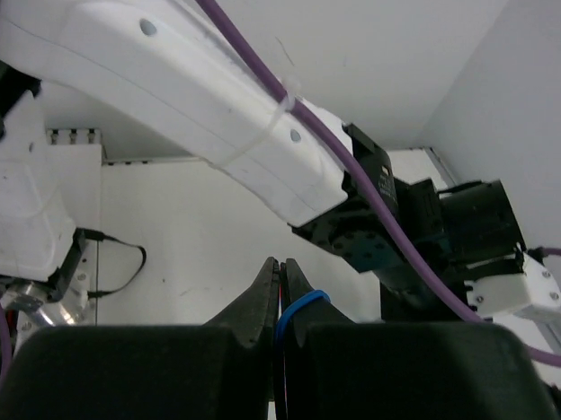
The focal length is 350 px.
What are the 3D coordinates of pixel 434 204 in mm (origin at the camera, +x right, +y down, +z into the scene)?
(117, -4, 267)

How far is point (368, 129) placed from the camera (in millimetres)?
893

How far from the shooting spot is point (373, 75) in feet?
2.49

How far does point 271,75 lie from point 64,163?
54.5cm

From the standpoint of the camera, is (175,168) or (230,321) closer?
(230,321)

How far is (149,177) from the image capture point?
62.7 centimetres

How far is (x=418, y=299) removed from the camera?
0.996 ft

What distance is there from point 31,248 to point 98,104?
420mm

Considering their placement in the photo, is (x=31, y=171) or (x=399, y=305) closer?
(x=31, y=171)

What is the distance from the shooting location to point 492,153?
0.75m

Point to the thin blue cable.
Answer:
(303, 302)

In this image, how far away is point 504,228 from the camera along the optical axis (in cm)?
25.9

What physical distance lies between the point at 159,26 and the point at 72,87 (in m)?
0.05

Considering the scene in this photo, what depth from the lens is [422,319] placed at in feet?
1.06

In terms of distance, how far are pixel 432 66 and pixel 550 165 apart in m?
0.32

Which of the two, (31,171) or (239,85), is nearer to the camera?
(239,85)

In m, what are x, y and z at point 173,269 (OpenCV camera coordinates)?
(-0.163, 0.090, 0.535)

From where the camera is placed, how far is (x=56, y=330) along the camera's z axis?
0.112ft
